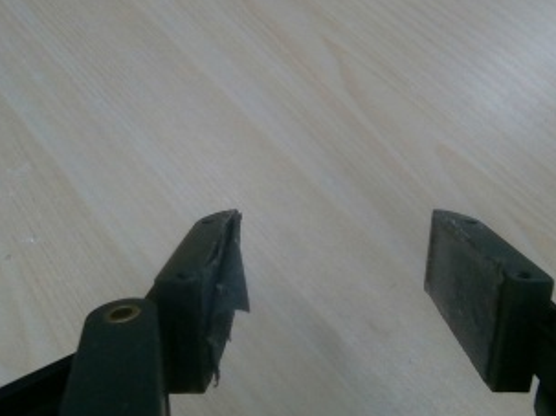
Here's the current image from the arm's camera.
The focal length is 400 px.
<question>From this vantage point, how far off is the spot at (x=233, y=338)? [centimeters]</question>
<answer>15.1 cm</answer>
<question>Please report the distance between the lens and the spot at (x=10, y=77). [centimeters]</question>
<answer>18.9 cm</answer>
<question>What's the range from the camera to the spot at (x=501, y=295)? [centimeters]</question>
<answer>6.9 cm</answer>
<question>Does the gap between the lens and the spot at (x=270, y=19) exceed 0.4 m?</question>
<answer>no</answer>
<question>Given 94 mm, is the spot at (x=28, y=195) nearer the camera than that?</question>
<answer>no</answer>
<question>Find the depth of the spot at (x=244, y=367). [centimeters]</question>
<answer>14.7 cm</answer>
